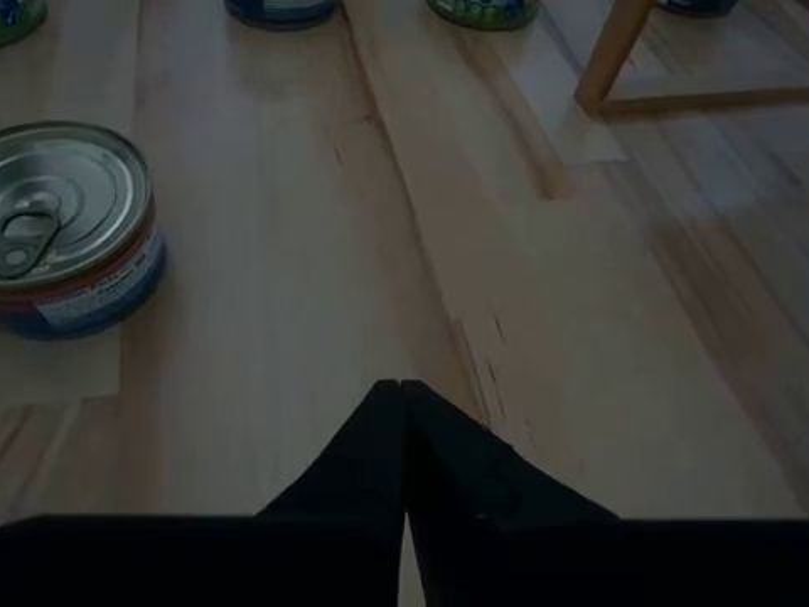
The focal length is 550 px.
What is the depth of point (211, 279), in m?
0.242
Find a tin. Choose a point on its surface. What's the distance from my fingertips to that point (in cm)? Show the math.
Where the fingertips would meet: pixel (406, 400), depth ~ 10.9 cm
Tin: pixel (34, 211), depth ~ 20.5 cm
Ahead = object depth - fingertip depth = 20.5 - 10.9 = 9.6 cm
Right of the fingertips ~ -13.0 cm
Down from the fingertips ~ -5.4 cm
Total distance = sqrt(ahead**2 + right**2 + down**2) = sqrt(9.6**2 + (-13.0)**2 + (-5.4)**2) = 17.0 cm
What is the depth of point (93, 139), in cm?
22.4
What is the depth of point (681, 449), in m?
0.215
